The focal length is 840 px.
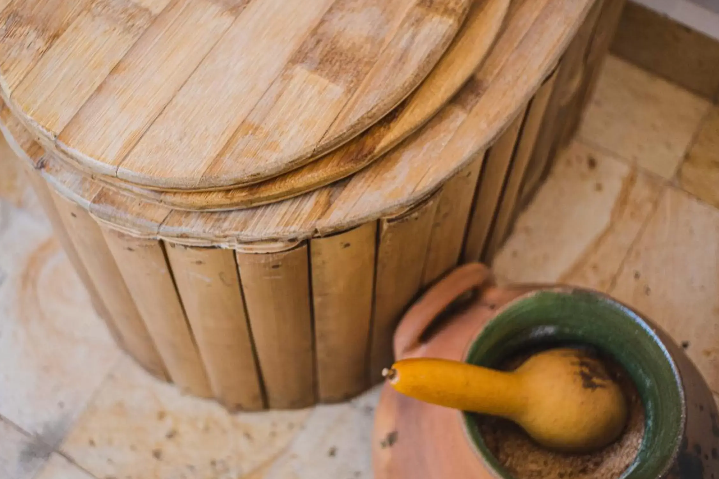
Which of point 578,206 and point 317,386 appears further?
point 578,206

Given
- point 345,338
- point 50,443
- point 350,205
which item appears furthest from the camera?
point 50,443

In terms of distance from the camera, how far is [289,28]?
0.87 meters

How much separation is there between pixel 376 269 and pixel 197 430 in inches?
20.1

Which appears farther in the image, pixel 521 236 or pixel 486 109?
pixel 521 236

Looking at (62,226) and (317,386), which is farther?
(317,386)

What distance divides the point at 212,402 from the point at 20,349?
1.09ft

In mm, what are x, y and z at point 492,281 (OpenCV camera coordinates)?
(176, 56, 1115)

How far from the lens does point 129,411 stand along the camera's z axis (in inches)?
51.6

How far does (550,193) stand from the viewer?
149cm

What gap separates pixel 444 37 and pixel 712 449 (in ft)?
1.81

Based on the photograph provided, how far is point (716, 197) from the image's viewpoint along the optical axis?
4.89ft

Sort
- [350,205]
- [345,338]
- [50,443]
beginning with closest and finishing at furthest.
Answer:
[350,205] < [345,338] < [50,443]

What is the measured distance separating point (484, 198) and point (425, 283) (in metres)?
0.13

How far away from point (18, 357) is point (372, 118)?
83 cm

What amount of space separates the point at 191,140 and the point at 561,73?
0.49m

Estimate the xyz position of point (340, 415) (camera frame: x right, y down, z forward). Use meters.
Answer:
(-0.03, 0.28, 1.32)

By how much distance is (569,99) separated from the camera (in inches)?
47.7

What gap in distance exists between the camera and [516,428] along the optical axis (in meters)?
1.04

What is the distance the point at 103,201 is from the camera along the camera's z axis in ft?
2.74

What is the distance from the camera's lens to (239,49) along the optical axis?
86cm

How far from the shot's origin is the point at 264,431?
51.2 inches

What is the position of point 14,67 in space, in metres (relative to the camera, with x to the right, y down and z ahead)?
(-0.35, -0.18, 0.85)
